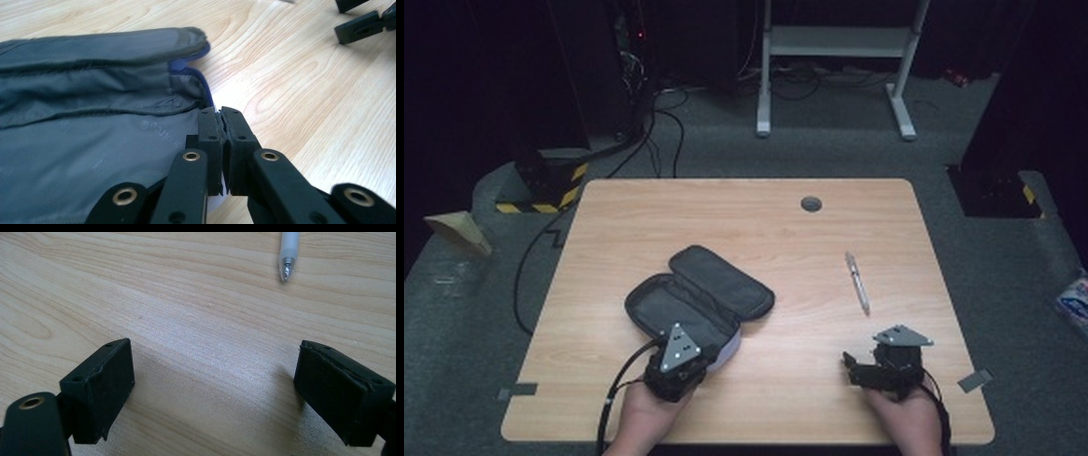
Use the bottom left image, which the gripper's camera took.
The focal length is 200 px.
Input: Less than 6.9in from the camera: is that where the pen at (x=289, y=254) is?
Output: yes
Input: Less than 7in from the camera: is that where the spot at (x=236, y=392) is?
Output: yes
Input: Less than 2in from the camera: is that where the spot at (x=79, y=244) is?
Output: no
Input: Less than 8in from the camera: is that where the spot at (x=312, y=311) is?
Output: yes
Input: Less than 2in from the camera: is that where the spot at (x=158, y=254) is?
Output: no
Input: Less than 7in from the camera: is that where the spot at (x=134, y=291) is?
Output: yes
